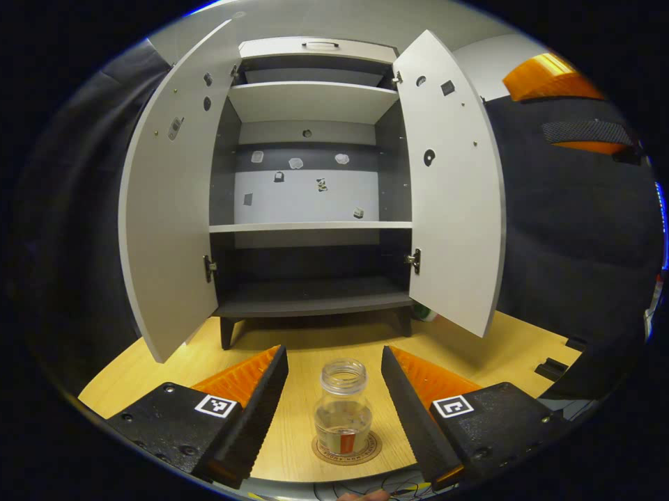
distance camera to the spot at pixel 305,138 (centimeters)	66.9
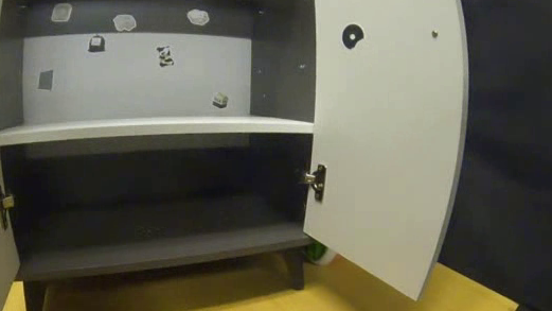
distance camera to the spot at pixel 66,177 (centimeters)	58.1
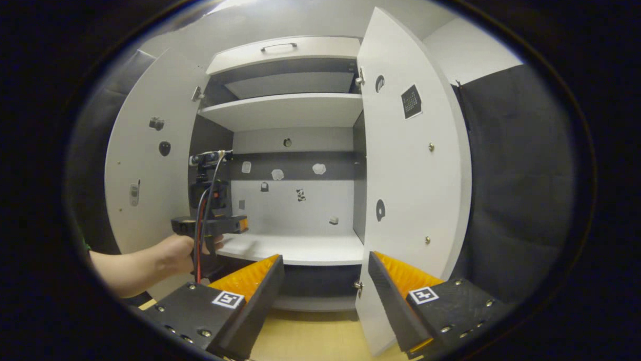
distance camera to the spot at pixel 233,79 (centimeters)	44.5
